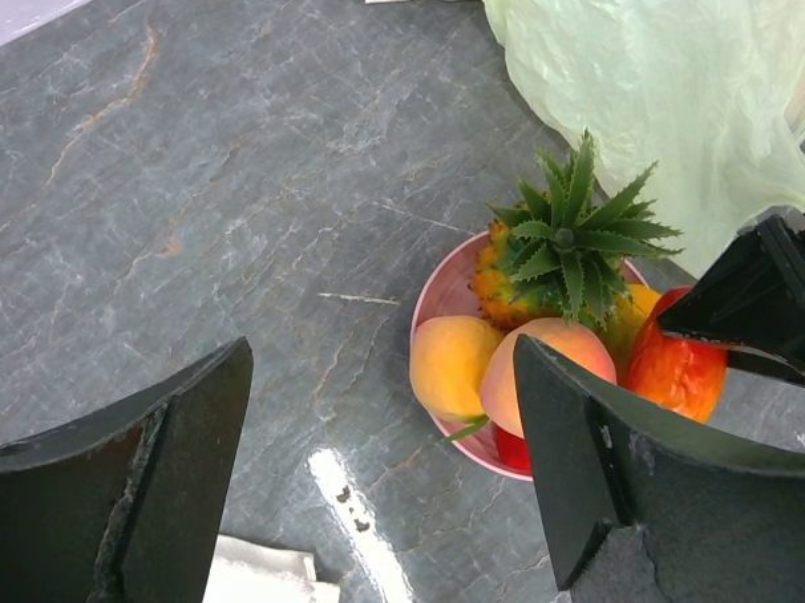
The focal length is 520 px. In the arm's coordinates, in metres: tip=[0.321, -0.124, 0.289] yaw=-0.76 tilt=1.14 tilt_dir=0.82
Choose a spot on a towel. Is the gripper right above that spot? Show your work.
Towel: pixel (249, 573)
Spot straight below the gripper: (397, 397)
Gap right in the picture ≈ -0.103 m
Gap up in the picture ≈ -0.120 m
Picture right, in the arm's axes = (cos(yaw), sin(yaw)) = (cos(-0.76), sin(-0.76)) = (0.725, -0.689)
Picture up, in the arm's axes = (-sin(yaw), cos(yaw)) = (0.689, 0.725)
Move = gap right × picture right + gap up × picture up = -0.103 × (0.725, -0.689) + (-0.120) × (0.689, 0.725) = (-0.157, -0.016) m
Goal = tip + move = (0.321, -0.124) + (-0.157, -0.016) = (0.164, -0.140) m
Distance to move = √((-0.157)² + (-0.016)²) = 0.158 m
Lined up (within 0.02 m)? 0.158 ≥ 0.02, so no
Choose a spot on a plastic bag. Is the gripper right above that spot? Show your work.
Plastic bag: pixel (670, 59)
Spot straight below the gripper: (397, 397)
Gap right in the picture ≈ 0.196 m
Gap up in the picture ≈ 0.226 m
Picture right, in the arm's axes = (cos(yaw), sin(yaw)) = (cos(-0.76), sin(-0.76)) = (0.725, -0.689)
Picture up, in the arm's axes = (-sin(yaw), cos(yaw)) = (0.689, 0.725)
Move = gap right × picture right + gap up × picture up = 0.196 × (0.725, -0.689) + 0.226 × (0.689, 0.725) = (0.298, 0.029) m
Goal = tip + move = (0.321, -0.124) + (0.298, 0.029) = (0.619, -0.095) m
Distance to move = √(0.298² + 0.029²) = 0.299 m
Lined up (within 0.02 m)? 0.299 ≥ 0.02, so no
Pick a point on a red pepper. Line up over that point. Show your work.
Red pepper: pixel (679, 373)
Spot straight below the gripper: (397, 397)
Gap right in the picture ≈ 0.162 m
Gap up in the picture ≈ 0.005 m
Picture right, in the arm's axes = (cos(yaw), sin(yaw)) = (cos(-0.76), sin(-0.76)) = (0.725, -0.689)
Picture up, in the arm's axes = (-sin(yaw), cos(yaw)) = (0.689, 0.725)
Move = gap right × picture right + gap up × picture up = 0.162 × (0.725, -0.689) + 0.005 × (0.689, 0.725) = (0.121, -0.108) m
Goal = tip + move = (0.321, -0.124) + (0.121, -0.108) = (0.442, -0.232) m
Distance to move = √(0.121² + (-0.108)²) = 0.162 m
Lined up before the move (within 0.02 m)? 0.162 ≥ 0.02, so no
